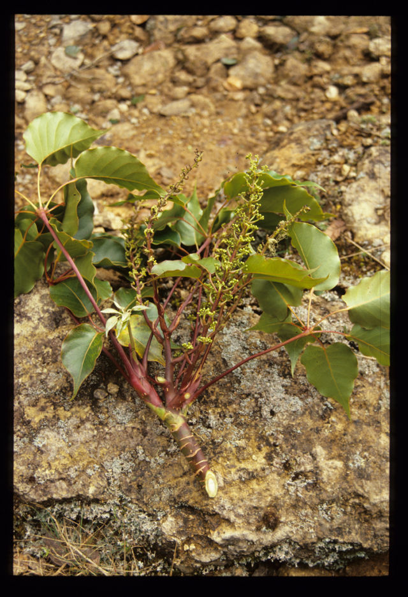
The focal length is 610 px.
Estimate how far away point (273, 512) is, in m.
0.650
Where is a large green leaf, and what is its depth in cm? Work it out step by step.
Position in the image: (278, 197)
Endpoints: (224, 183), (329, 214)
Size in the image = sqrt((329 - 224)**2 + (214 - 183)**2) = 109 px
Real size ~ 11.8 cm
Depth = focal length * real size / size in the image = 610 * 11.8 / 109 = 66.0 cm
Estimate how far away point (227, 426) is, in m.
0.680
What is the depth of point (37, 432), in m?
0.668
